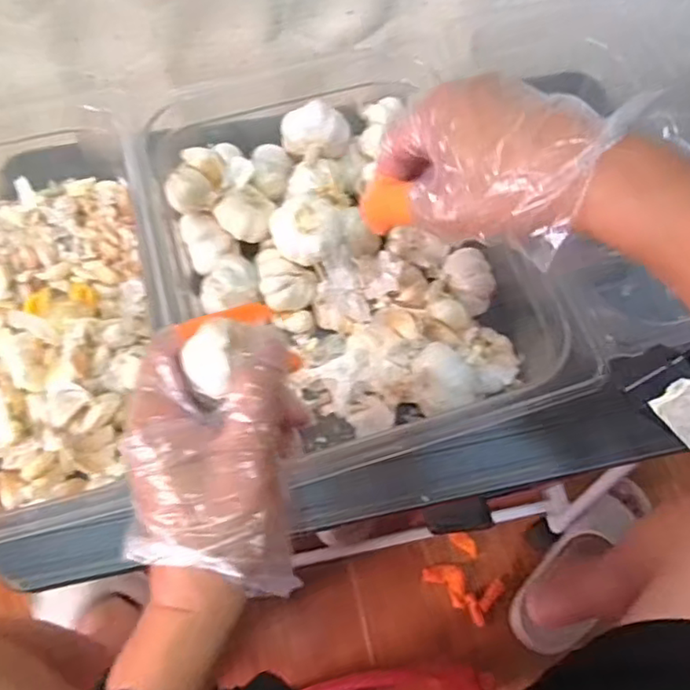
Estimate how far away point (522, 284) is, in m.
0.421
